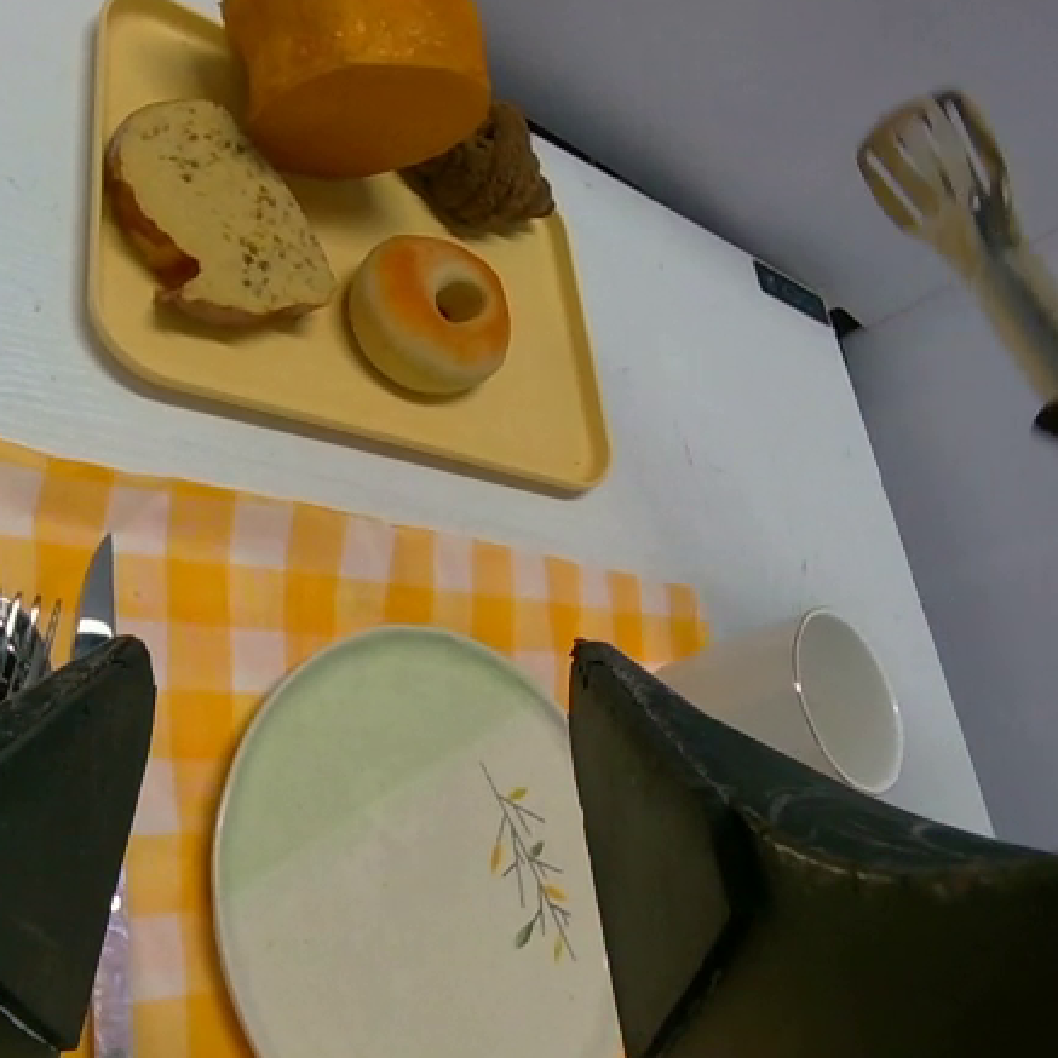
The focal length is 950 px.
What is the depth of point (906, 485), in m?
0.85
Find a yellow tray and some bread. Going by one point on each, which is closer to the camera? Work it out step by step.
Yellow tray: pixel (531, 424), depth: about 53.7 cm
Bread: pixel (211, 219), depth: about 41.1 cm
Comparison: 41.1 < 53.7
Answer: bread
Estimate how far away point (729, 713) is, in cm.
42.4
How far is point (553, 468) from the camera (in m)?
0.53
